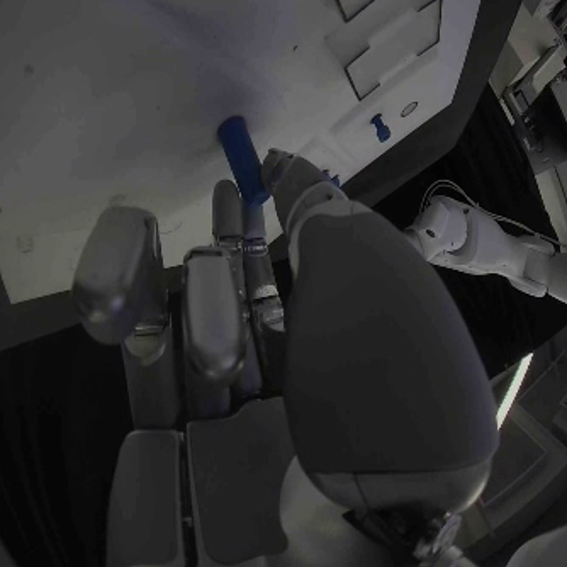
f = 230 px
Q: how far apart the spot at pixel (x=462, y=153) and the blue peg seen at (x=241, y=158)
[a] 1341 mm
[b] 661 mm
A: a
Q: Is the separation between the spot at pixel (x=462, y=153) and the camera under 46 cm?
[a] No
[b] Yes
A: a
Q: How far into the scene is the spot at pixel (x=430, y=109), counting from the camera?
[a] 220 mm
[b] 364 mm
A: a
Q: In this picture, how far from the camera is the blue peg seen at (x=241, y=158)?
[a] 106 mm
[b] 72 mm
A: a
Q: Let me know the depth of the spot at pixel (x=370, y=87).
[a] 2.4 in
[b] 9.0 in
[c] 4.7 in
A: c
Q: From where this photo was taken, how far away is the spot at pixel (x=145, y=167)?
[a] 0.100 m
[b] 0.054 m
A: a
